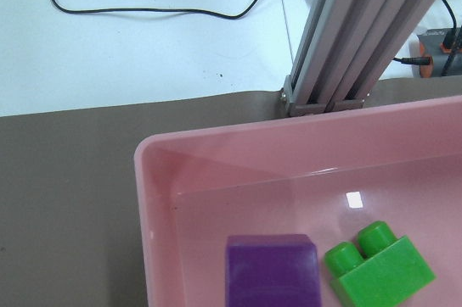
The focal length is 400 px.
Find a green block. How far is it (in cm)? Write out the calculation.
Pixel: (371, 285)
Edge pixels: (337, 295), (413, 244)
Apparent size = √((413 - 337)² + (295 - 244)²) = 92 px
Real size ≈ 6.9 cm
Distance from the camera = focal length × real size / apparent size = 400 × 6.9 / 92 = 30.0 cm
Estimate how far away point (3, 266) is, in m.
0.314
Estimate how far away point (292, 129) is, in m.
0.250
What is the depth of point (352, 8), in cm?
22.4
